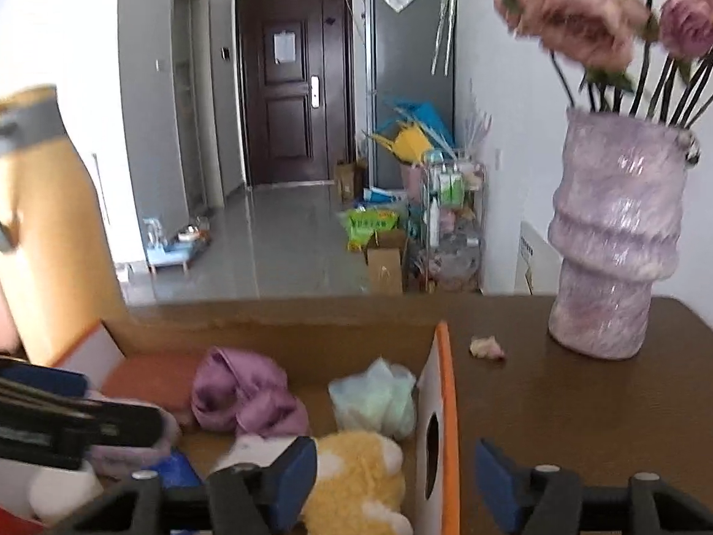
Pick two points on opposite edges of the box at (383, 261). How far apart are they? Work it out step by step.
Actual size ≈ 17.5 cm
Edges: (366, 261), (404, 261)
Size in the image = 404 - 366 = 38 px
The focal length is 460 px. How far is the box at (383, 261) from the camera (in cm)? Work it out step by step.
Depth = focal length × actual size / size in the image = 460 × 17.5 / 38 = 211.8 cm
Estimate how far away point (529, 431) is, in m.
0.354
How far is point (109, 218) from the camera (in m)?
2.392
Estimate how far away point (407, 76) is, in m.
2.545
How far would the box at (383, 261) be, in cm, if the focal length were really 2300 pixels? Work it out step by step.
Depth = focal length × actual size / size in the image = 2300 × 17.5 / 38 = 1059.2 cm
